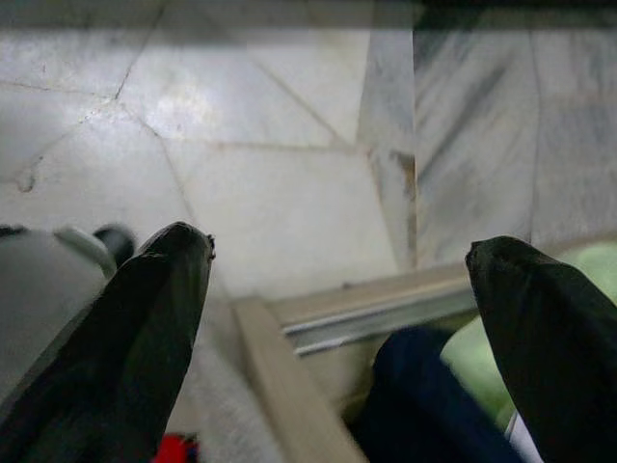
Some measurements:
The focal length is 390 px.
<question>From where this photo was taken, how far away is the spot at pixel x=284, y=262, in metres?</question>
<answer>0.661 m</answer>
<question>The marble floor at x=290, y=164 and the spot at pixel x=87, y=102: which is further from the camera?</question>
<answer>the marble floor at x=290, y=164</answer>
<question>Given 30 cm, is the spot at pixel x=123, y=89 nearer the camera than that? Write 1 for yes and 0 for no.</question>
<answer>0</answer>
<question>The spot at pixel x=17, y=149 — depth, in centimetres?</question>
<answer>52.0 cm</answer>
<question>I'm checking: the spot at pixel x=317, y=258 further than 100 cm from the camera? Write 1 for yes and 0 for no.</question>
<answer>0</answer>
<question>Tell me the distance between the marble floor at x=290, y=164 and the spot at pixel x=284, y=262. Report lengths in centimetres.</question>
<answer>16.3 cm</answer>
